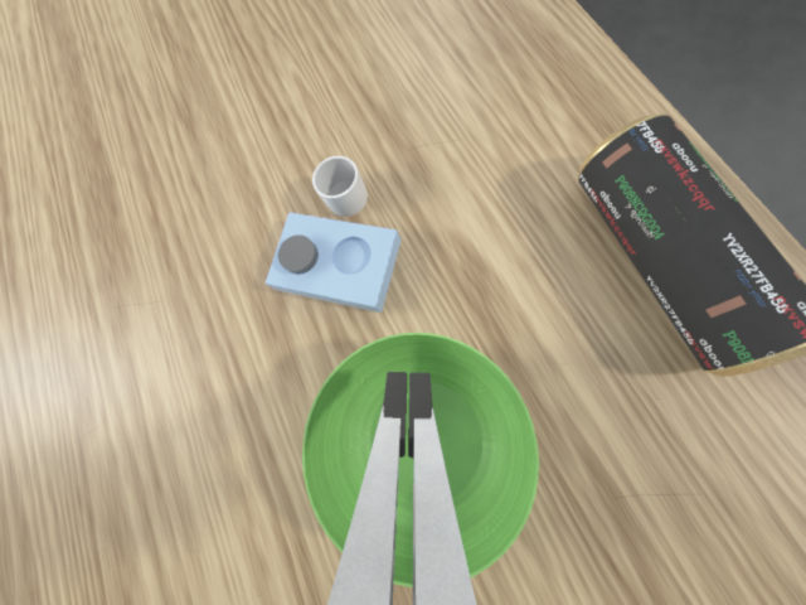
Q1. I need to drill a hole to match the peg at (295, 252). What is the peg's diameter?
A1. 2.5 cm

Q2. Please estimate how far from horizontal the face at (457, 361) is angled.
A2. 62°

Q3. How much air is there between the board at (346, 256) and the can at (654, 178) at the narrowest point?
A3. 11.4 cm

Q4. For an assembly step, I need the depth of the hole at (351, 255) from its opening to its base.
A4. 0.5 cm

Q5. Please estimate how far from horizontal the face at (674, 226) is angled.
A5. 35°

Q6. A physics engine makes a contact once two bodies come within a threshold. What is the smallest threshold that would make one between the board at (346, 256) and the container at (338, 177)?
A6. 0.9 cm

